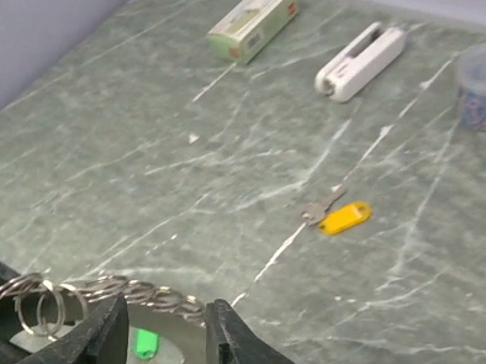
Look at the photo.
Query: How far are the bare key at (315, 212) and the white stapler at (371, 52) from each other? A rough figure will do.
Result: 20 centimetres.
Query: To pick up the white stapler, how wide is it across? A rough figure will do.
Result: 4 centimetres.
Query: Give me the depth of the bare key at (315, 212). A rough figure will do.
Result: 46 centimetres.
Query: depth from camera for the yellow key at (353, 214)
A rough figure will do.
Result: 44 centimetres.
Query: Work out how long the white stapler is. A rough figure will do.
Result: 10 centimetres.
